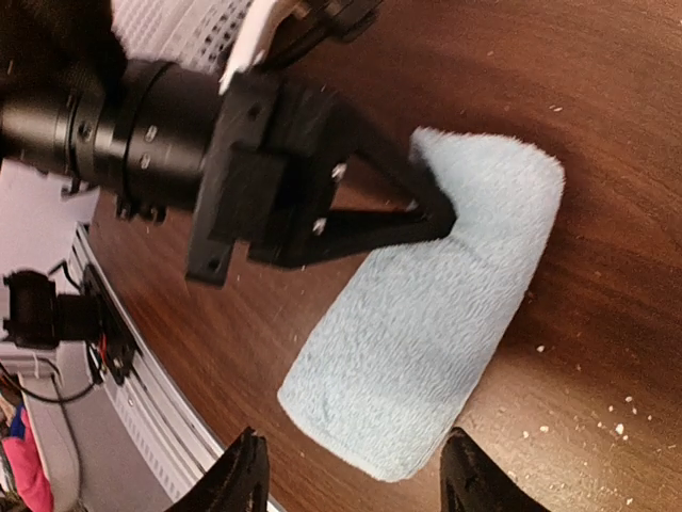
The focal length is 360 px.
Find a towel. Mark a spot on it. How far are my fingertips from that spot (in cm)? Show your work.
Where the fingertips would meet: at (352, 447), depth ≈ 9.2 cm
Towel: at (377, 386), depth ≈ 15.2 cm
Ahead = object depth - fingertip depth = 15.2 - 9.2 = 6.0 cm
Right of the fingertips ≈ 1.2 cm
Down from the fingertips ≈ 0.4 cm
Total distance = √(ahead² + right² + down²) = √(6.0² + 1.2² + 0.4²) = 6.1 cm
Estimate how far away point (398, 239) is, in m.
0.148
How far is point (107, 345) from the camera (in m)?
0.373
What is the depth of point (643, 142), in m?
0.134
